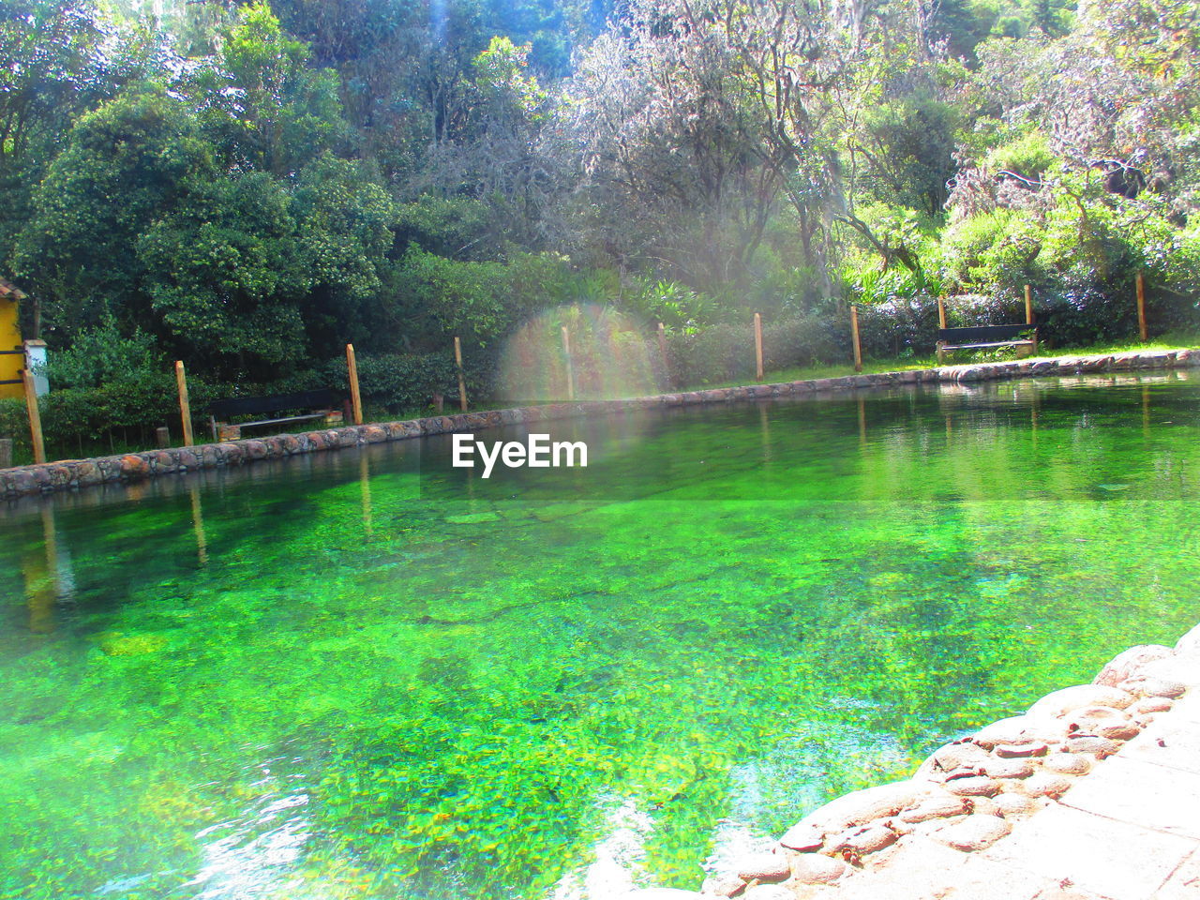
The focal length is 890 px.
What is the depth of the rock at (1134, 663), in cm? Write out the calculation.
Opposite edges: (1094, 684), (1161, 645)
Physical span ≈ 25.9 cm
Apparent span = √((1161 - 1094)² + (684 - 645)²) = 78 px
Distance = focal length · physical span / apparent span = 890 · 25.9 / 78 = 295.5 cm
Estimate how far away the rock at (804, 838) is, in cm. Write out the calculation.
Opposite edges: (780, 839), (823, 839)
Physical span ≈ 10.6 cm
Apparent span = 823 - 780 = 43 px
Distance = focal length · physical span / apparent span = 890 · 10.6 / 43 = 219.4 cm
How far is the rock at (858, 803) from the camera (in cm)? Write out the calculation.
Opposite edges: (801, 823), (932, 785)
Physical span ≈ 35.2 cm
Apparent span = √((932 - 801)² + (823 - 785)²) = 136 px
Distance = focal length · physical span / apparent span = 890 · 35.2 / 136 = 230.4 cm
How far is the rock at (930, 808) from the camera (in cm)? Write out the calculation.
Opposite edges: (899, 816), (968, 802)
Physical span ≈ 17.5 cm
Apparent span = √((968 - 899)² + (816 - 802)²) = 70 px
Distance = focal length · physical span / apparent span = 890 · 17.5 / 70 = 222.5 cm
